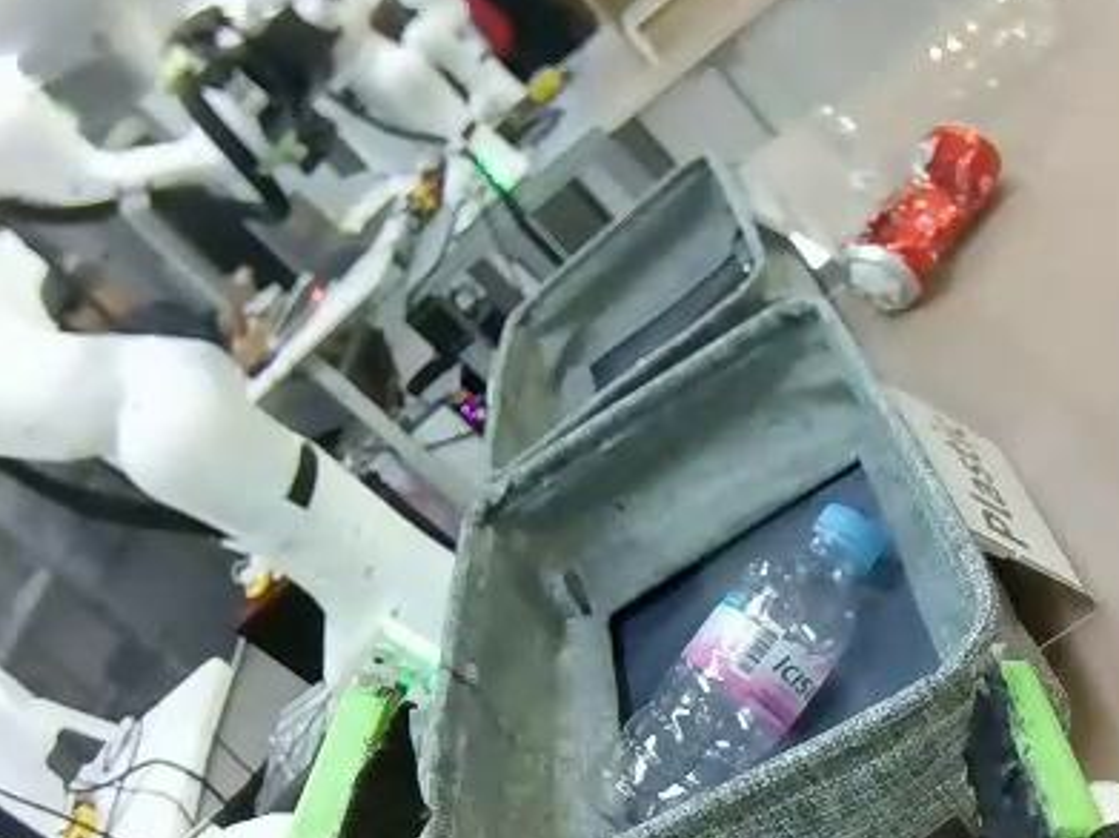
Operator: The red can at pixel column 931, row 213 width? Give it in inches. Roughly is fine.
Robot: 2
